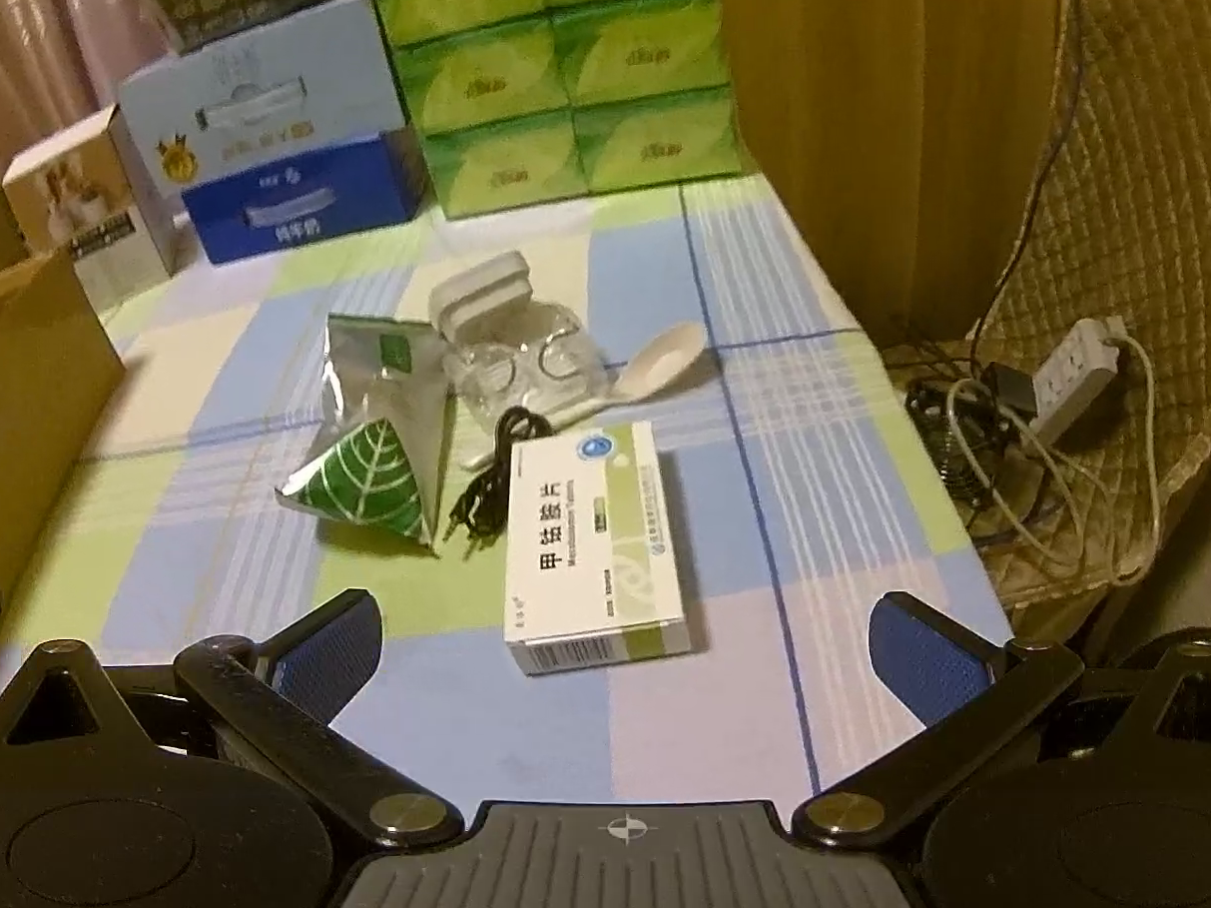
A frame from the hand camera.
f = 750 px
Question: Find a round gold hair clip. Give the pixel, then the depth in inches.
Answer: I don't see the round gold hair clip anywhere in the frame.

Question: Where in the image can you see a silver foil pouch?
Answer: (378, 427)

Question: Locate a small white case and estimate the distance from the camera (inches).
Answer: (484, 297), 17 inches

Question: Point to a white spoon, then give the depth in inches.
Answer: (663, 356), 17 inches

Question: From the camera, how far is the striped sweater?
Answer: I can't tell, because I don't see any striped sweater.

